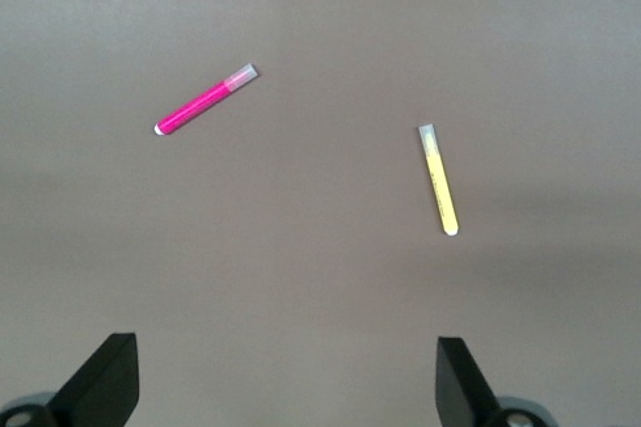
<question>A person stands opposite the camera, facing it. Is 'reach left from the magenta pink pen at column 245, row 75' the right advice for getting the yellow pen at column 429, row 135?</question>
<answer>Yes.</answer>
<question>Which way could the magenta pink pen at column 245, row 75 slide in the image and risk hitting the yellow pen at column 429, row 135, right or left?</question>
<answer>Right.</answer>
